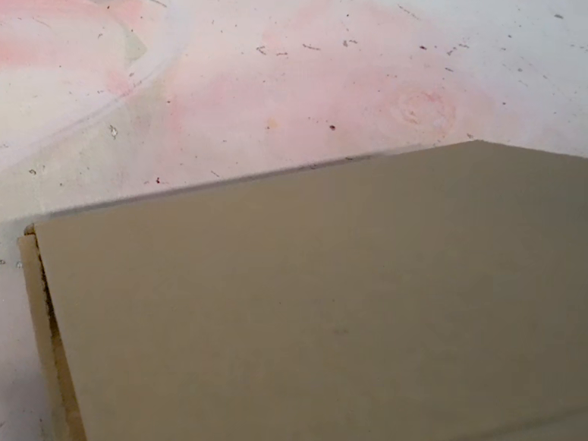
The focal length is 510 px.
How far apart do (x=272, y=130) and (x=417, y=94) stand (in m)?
0.095

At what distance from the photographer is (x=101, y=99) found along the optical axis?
0.261 meters

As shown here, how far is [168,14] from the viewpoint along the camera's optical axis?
31.5 centimetres

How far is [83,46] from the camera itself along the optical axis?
0.911 ft

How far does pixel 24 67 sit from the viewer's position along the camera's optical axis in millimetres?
257

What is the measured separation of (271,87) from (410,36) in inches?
4.23

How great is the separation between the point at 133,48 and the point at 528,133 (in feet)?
0.735

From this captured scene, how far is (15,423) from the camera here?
0.166m

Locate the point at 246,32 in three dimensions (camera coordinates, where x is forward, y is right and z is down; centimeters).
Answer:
(32.7, -3.1, -10.7)

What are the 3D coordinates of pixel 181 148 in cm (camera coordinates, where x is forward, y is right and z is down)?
(26.1, -5.7, -3.4)

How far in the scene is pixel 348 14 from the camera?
364mm

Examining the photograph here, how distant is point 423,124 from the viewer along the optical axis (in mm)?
326

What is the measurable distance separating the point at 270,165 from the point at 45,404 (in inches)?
6.14

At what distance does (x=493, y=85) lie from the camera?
362mm

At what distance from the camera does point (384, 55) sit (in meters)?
0.350

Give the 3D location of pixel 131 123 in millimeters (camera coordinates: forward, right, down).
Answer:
(259, -84, -48)
